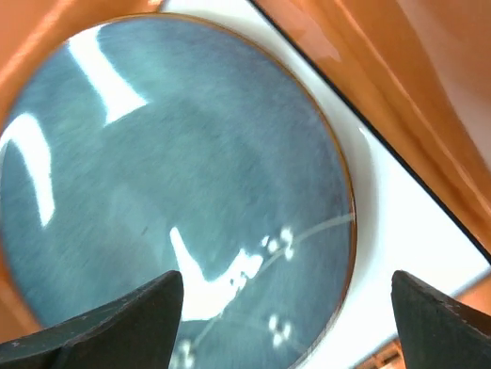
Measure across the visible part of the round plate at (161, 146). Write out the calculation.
True span ≈ 21.7 cm
Opposite edges: (17, 102), (340, 305)
Span in the image = √((340 - 17)² + (305 - 102)²) = 381 px
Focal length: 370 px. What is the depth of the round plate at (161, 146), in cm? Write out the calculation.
Depth = focal length · true span / span in the image = 370 · 21.7 / 381 = 21.1 cm
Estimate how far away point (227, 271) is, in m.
0.206
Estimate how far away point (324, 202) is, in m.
0.185
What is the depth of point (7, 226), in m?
0.227
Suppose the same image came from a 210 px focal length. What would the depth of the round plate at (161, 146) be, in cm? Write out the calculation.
Depth = focal length · true span / span in the image = 210 · 21.7 / 381 = 12.0 cm
